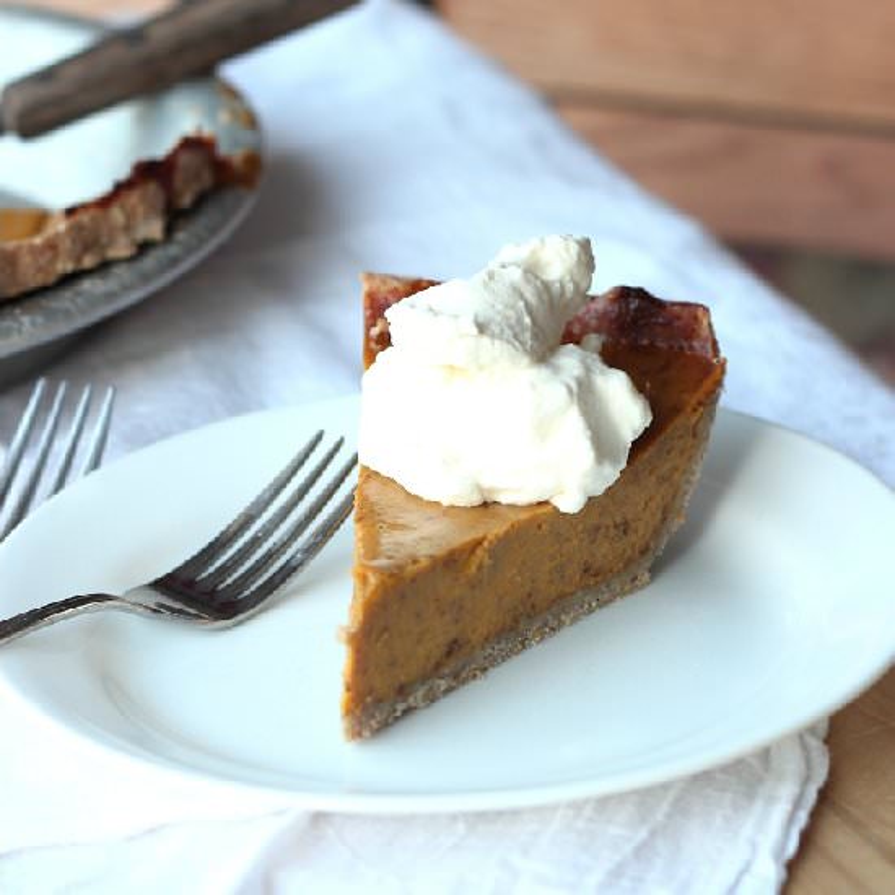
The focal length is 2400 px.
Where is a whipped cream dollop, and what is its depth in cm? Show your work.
Location: (502, 389)
Edge pixels: (365, 464), (596, 340)
Span in pixels = sqrt((596 - 365)^2 + (464 - 340)^2) = 262 px
Real span: about 5.5 cm
Depth = focal length * real span / span in pixels = 2400 * 5.5 / 262 = 50.4 cm
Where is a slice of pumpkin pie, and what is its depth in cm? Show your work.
Location: (513, 462)
Edge pixels: (357, 736), (611, 292)
Span in pixels = sqrt((611 - 357)^2 + (736 - 292)^2) = 512 px
Real span: about 10.7 cm
Depth = focal length * real span / span in pixels = 2400 * 10.7 / 512 = 50.2 cm
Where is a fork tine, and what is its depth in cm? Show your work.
Location: (246, 516)
Edge pixels: (184, 576), (323, 433)
Span in pixels = sqrt((323 - 184)^2 + (576 - 433)^2) = 199 px
Real span: about 4.4 cm
Depth = focal length * real span / span in pixels = 2400 * 4.4 / 199 = 53.1 cm
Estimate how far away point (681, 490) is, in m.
0.543
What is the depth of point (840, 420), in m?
0.621
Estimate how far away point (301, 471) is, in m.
0.554
